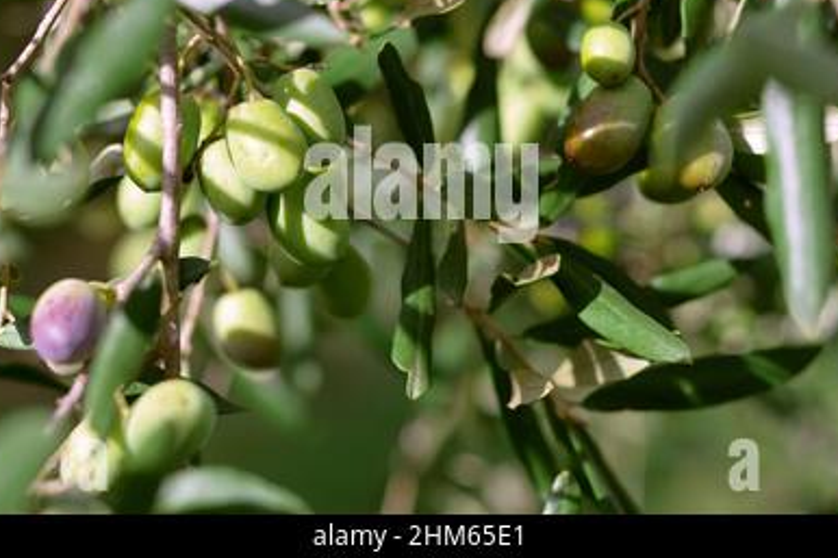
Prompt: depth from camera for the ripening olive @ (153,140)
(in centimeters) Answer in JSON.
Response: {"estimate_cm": 46.8}

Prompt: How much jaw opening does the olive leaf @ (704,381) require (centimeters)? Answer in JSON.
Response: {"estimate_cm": 1.2}

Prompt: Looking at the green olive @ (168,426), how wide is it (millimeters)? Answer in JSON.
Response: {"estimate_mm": 16}

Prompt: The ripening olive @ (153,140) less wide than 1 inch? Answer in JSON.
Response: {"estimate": true}

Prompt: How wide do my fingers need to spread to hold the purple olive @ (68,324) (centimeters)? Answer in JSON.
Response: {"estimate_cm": 1.9}

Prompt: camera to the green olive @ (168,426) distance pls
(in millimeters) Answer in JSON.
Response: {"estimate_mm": 434}

